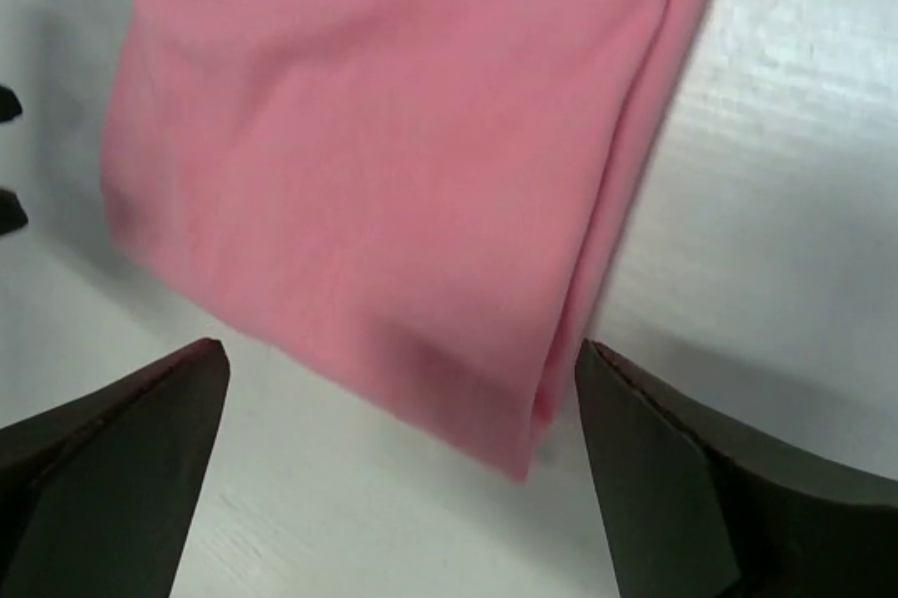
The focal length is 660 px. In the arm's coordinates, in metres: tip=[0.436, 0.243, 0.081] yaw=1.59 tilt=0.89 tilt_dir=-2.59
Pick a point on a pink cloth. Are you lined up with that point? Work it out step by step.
Pink cloth: at (392, 89)
Going straight down, the gripper lands at: (497, 318)
Gap right in the picture ≈ -0.040 m
Gap up in the picture ≈ 0.068 m
Picture right, in the arm's axes = (cos(yaw), sin(yaw)) = (cos(1.59), sin(1.59)) = (-0.019, 1.000)
Picture up, in the arm's axes = (-sin(yaw), cos(yaw)) = (-1.000, -0.019)
Move = gap right × picture right + gap up × picture up = -0.040 × (-0.019, 1.000) + 0.068 × (-1.000, -0.019) = (-0.067, -0.041) m
Goal = tip + move = (0.436, 0.243) + (-0.067, -0.041) = (0.369, 0.202) m
Distance to move = √((-0.067)² + (-0.041)²) = 0.079 m
Lined up (within 0.02 m)? 0.079 ≥ 0.02, so no
